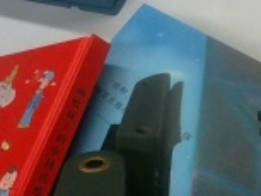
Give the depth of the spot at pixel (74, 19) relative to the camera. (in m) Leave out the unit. 0.298
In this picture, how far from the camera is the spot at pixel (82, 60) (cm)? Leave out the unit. 18.3
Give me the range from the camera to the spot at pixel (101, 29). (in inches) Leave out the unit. 11.0
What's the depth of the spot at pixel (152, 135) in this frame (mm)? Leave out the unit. 74
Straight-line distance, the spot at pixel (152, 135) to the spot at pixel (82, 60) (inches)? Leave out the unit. 4.5
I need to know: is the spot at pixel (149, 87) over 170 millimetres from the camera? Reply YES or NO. NO
